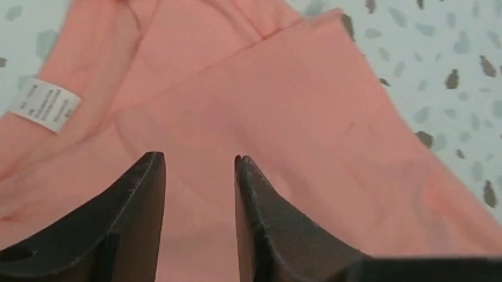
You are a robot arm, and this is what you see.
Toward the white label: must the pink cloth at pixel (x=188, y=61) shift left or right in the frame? Left.
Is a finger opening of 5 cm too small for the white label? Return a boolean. False
